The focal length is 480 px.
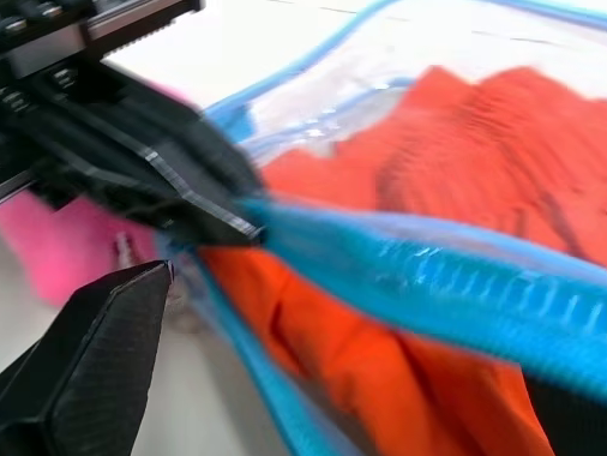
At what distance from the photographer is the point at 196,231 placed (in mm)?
104

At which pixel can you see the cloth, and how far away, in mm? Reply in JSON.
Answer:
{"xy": [516, 178], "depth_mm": 178}

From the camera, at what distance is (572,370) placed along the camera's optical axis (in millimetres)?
64

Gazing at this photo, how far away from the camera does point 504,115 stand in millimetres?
202

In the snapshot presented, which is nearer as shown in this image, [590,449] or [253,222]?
[590,449]

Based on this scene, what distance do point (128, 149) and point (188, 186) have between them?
0.019 m

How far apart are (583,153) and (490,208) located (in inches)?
1.91

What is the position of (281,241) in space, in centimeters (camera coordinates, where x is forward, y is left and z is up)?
(9.6, 0.5, -0.3)

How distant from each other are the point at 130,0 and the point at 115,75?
2.3cm

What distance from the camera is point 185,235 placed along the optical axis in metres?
0.107

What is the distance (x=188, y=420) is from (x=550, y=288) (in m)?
0.125

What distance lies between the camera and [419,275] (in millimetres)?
71

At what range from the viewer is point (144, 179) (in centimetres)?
10.4

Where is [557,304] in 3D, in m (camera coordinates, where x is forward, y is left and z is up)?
(0.065, -0.035, -0.010)

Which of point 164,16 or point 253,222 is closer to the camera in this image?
point 253,222

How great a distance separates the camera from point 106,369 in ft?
0.217

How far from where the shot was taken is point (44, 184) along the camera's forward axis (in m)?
0.126

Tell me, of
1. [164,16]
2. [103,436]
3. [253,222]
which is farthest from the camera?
[164,16]
